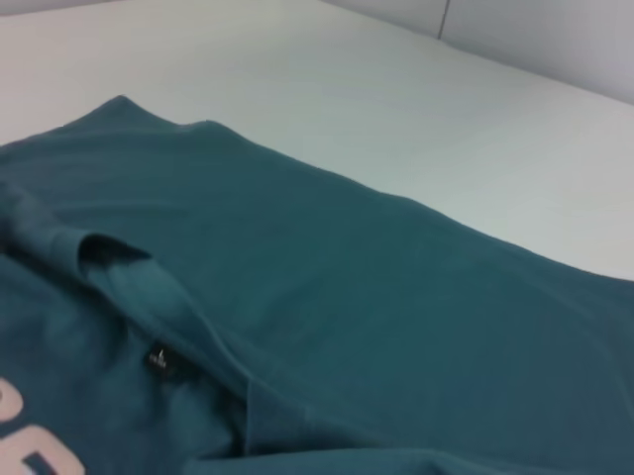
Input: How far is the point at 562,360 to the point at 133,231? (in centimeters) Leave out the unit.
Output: 31.4
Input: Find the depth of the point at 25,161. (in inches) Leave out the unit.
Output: 19.9
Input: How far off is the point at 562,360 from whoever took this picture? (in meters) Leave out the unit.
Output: 0.400
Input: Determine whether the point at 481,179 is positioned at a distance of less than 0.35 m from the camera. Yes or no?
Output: No
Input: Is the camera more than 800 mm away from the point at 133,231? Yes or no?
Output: No
